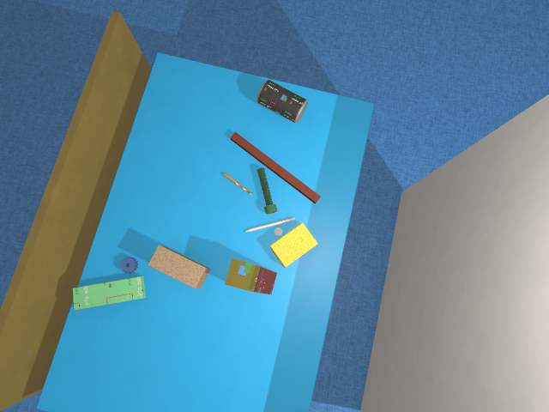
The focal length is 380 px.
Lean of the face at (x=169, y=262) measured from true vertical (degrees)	90
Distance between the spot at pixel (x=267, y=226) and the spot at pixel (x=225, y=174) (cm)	17.3
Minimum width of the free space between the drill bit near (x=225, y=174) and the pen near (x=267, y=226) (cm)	8.4
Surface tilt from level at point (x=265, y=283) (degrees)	74
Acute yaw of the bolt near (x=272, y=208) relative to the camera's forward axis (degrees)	18
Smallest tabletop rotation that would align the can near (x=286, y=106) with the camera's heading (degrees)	64
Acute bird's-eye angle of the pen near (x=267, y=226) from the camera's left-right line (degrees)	15
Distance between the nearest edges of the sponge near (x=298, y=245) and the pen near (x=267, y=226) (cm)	1.8
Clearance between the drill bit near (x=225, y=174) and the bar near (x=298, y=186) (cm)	7.7
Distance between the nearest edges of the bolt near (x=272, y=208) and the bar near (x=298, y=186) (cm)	1.0
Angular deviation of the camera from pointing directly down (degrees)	11
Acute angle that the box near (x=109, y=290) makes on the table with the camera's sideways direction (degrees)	10
